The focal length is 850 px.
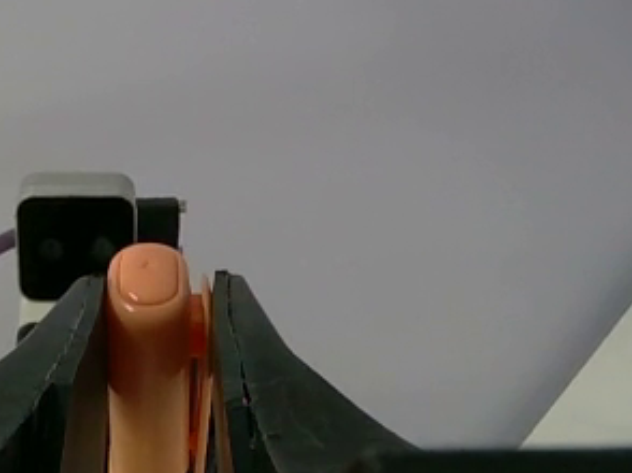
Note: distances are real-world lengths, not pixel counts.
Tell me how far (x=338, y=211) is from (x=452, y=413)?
0.620 ft

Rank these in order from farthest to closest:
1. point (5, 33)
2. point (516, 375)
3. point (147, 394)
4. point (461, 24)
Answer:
point (516, 375) > point (461, 24) > point (5, 33) > point (147, 394)

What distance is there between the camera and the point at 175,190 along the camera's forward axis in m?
0.656

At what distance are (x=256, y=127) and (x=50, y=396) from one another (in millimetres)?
575

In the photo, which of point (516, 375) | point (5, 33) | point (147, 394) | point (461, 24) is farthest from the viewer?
point (516, 375)

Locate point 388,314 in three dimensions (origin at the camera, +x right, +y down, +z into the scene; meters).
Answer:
(0.055, 0.061, 0.694)

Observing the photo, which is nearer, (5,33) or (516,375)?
(5,33)

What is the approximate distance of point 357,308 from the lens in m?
0.690

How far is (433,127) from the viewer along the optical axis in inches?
26.58

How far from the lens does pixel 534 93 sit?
2.233 feet

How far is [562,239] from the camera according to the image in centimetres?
70.2

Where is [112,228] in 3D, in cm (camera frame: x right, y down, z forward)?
(-7.3, -0.3, 29.8)

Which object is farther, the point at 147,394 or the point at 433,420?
the point at 433,420

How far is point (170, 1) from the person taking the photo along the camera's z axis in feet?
2.082

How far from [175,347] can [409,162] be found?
1.820 feet

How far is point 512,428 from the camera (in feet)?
2.362

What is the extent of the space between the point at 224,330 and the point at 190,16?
1.828 ft

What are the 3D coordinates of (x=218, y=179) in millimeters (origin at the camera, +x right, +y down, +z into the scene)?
(-77, -45, 660)

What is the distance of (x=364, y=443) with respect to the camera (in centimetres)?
8.1

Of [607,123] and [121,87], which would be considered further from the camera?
[607,123]

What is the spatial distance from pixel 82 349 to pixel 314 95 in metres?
0.564

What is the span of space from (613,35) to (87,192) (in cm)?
51.5

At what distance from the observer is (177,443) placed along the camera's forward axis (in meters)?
0.151
